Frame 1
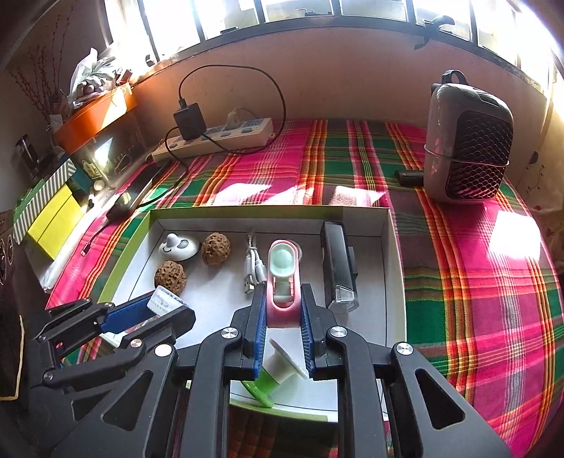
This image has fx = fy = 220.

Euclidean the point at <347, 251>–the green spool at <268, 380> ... 10.0 centimeters
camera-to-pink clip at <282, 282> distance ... 11.3 centimeters
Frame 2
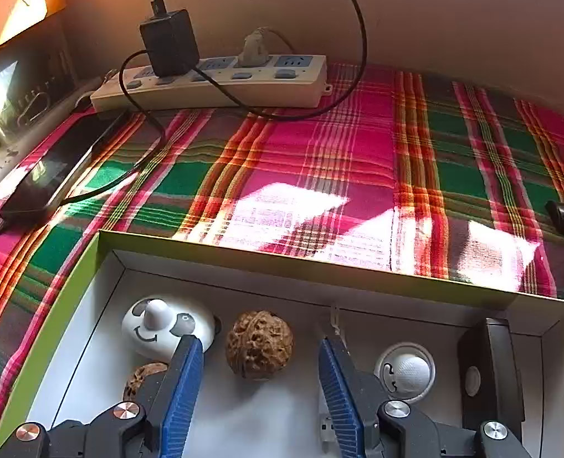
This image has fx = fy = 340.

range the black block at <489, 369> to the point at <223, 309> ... 12.4 centimeters
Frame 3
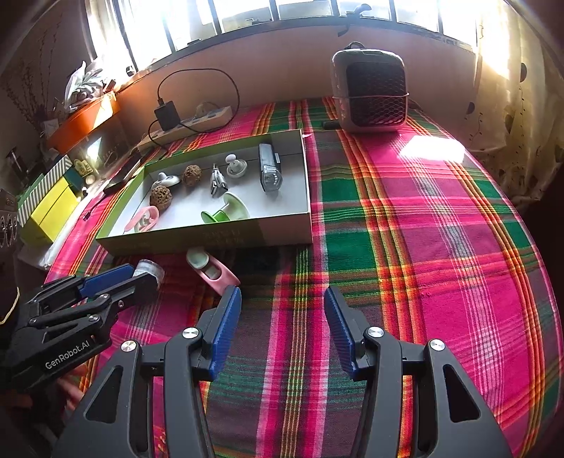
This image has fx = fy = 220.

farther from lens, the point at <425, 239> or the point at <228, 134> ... the point at <228, 134>
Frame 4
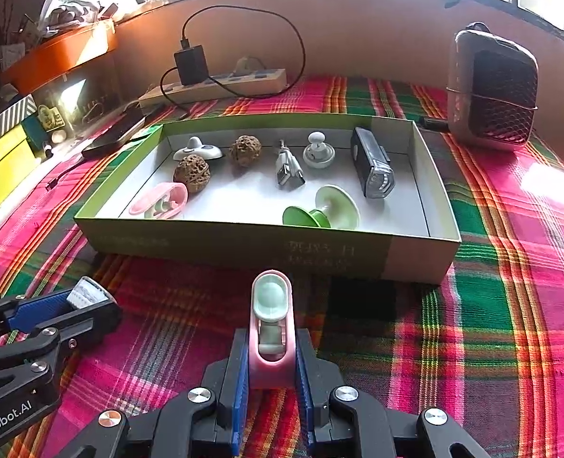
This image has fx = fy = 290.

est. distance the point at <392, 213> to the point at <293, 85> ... 34.1 centimeters
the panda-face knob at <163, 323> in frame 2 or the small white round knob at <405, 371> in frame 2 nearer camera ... the small white round knob
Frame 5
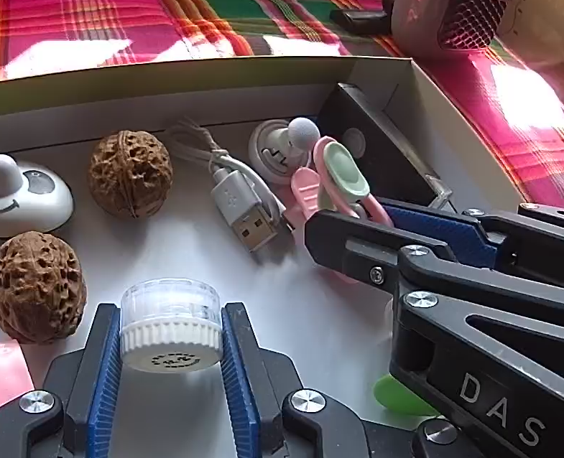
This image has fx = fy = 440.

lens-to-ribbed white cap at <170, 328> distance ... 10.2 centimeters
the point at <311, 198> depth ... 15.5 centimeters
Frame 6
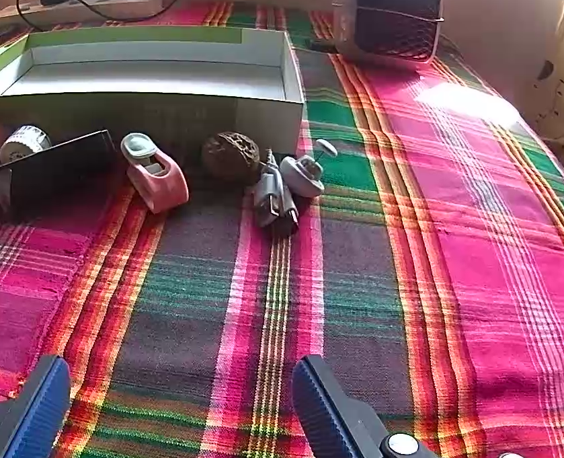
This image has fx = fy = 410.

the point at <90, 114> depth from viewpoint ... 22.1 centimeters
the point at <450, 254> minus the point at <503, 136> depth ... -13.6 centimeters
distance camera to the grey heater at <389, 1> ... 35.7 centimeters
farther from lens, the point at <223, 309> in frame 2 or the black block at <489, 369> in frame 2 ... the point at <223, 309> in frame 2
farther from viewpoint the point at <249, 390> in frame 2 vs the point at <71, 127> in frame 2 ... the point at <71, 127> in frame 2
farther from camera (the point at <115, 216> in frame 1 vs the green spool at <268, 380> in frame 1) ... the point at <115, 216> in frame 1
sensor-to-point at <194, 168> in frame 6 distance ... 22.6 centimeters
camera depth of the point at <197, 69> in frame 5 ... 15.6 centimeters
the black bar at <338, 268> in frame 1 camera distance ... 13.8 centimeters
